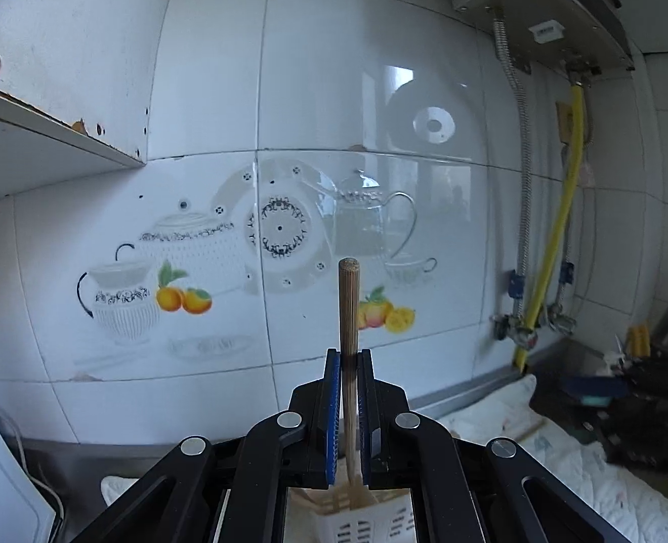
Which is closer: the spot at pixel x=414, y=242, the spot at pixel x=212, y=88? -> The spot at pixel x=212, y=88
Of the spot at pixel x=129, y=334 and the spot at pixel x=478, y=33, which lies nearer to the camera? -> The spot at pixel x=129, y=334
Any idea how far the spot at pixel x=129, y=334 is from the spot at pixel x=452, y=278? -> About 432 mm
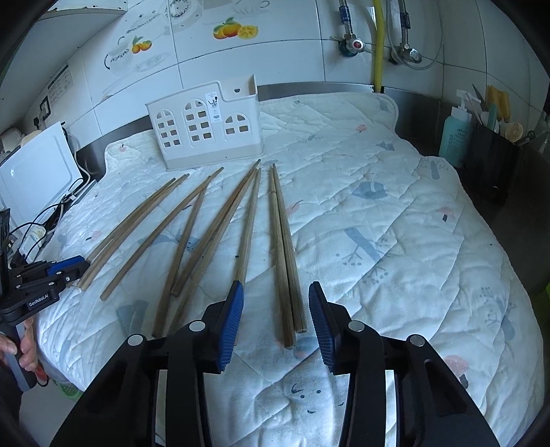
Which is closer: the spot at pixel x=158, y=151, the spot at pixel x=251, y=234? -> The spot at pixel x=251, y=234
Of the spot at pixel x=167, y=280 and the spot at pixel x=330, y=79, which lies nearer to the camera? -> The spot at pixel x=167, y=280
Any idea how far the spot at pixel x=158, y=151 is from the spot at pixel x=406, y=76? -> About 642 mm
